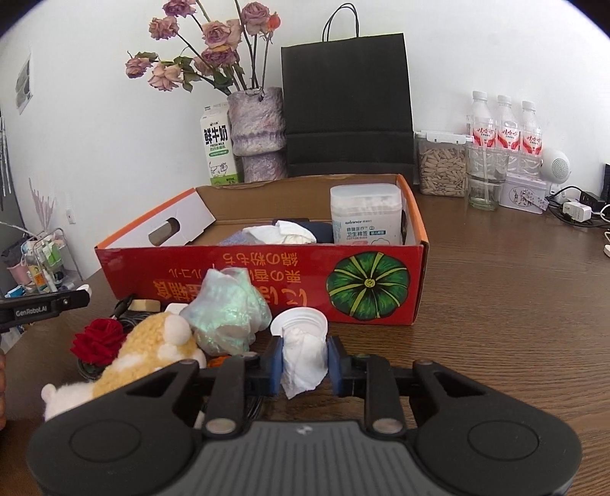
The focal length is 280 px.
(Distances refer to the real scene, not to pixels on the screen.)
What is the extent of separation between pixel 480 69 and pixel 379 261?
58.8 centimetres

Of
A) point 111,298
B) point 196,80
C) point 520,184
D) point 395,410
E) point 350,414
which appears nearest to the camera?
point 395,410

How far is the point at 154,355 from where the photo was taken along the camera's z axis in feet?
0.457

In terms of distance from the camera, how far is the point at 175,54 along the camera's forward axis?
0.572 meters

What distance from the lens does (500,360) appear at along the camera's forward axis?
0.164 metres

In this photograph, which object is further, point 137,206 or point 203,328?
point 137,206

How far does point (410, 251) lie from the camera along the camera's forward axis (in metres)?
0.175

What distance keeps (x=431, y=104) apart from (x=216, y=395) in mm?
654

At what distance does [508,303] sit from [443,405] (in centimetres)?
21.5

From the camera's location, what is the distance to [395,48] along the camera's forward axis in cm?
36.5

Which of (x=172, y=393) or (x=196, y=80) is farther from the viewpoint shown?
(x=196, y=80)

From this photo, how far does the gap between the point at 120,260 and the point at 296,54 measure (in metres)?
0.498

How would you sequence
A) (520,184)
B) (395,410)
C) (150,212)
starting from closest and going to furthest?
(395,410) → (150,212) → (520,184)

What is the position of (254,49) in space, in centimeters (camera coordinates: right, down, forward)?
(-10.0, -44.7, 42.0)

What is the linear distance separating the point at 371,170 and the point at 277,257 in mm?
395

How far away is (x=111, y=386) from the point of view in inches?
4.37

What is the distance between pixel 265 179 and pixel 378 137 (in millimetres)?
262

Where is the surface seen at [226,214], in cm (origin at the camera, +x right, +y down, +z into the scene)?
(-13.0, -10.2, 44.8)

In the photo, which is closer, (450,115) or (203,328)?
(203,328)

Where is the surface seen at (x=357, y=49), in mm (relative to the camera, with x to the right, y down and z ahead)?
(96, -425, 399)

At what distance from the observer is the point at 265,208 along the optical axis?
430 millimetres

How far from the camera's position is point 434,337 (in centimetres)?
19.6

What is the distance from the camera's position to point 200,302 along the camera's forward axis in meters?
0.179
